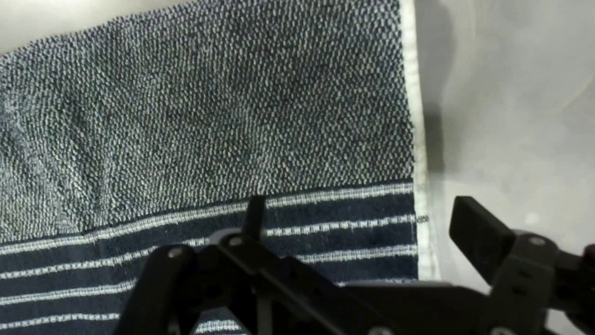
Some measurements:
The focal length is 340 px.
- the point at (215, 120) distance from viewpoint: 212 millimeters
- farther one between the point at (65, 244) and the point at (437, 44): The point at (65, 244)
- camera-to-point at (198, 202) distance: 219 millimeters
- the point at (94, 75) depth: 215 millimeters
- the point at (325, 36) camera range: 191 millimeters
